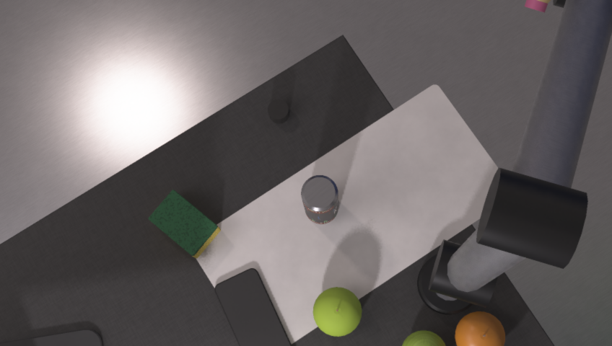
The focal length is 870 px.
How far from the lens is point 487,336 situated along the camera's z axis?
1250 millimetres

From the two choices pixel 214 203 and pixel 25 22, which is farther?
pixel 25 22

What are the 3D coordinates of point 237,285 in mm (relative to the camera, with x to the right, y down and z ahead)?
(-105, 173, 1338)

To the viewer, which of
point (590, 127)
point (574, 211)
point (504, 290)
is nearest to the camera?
point (574, 211)

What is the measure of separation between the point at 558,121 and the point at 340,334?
590mm

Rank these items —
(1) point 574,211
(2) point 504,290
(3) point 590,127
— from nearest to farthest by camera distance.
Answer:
(1) point 574,211
(2) point 504,290
(3) point 590,127

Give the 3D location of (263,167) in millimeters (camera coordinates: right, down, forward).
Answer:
(-67, -9, 1383)

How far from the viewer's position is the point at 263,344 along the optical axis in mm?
1318

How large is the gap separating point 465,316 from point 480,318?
0.089ft

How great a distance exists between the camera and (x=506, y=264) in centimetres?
86.1

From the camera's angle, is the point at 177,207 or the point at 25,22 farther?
the point at 25,22

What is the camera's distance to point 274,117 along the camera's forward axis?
1371 millimetres

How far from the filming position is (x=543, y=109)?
81.0 cm

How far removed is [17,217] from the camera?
81.99 inches

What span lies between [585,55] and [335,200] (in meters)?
0.479

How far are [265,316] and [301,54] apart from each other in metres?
0.962

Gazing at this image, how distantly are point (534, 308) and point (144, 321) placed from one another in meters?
1.014

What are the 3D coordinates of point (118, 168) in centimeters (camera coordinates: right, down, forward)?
(-45.4, -1.1, 209.7)

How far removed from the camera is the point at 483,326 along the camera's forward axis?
1.255 m

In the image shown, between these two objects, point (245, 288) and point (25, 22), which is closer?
point (245, 288)

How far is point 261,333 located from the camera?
1.321 metres

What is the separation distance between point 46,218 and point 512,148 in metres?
1.146

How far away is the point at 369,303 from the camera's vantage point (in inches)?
52.46
